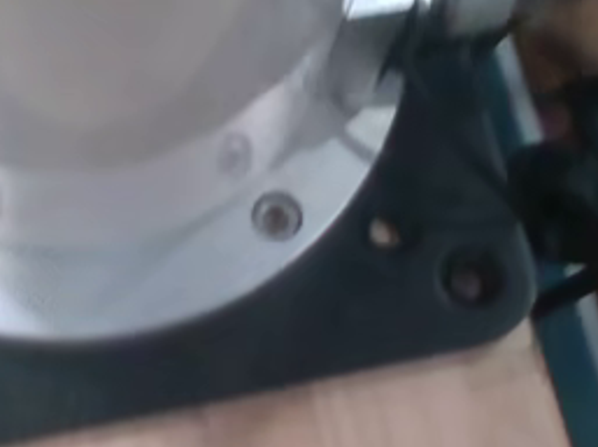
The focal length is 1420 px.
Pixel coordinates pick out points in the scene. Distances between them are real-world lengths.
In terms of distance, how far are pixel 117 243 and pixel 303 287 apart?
3.6cm

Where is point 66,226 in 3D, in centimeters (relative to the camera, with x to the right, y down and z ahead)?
(-3.8, 0.1, 23.0)

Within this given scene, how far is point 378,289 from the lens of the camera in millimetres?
253

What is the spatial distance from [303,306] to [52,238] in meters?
0.047

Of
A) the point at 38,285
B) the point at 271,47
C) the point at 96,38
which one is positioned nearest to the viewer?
the point at 96,38

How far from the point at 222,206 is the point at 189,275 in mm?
13

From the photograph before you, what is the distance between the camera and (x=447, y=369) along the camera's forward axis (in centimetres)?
25.5

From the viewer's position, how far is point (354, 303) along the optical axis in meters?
0.251

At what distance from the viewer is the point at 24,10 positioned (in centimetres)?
15.2

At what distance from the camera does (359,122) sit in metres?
0.249

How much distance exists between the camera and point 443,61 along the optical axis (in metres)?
0.260

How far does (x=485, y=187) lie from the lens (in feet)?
0.856

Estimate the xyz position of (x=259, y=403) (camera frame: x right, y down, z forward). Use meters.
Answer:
(-0.007, 0.032, 0.248)

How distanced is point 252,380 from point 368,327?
23 mm

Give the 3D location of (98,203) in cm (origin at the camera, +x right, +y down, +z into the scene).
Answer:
(-3.2, -0.3, 22.6)

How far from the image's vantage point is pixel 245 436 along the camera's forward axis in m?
0.246

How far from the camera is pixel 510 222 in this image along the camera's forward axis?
0.259m

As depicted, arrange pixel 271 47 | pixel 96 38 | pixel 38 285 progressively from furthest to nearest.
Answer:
1. pixel 38 285
2. pixel 271 47
3. pixel 96 38

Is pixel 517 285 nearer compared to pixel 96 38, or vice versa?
pixel 96 38

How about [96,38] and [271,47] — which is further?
[271,47]

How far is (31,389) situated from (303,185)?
0.189ft

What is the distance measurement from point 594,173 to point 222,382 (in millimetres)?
77
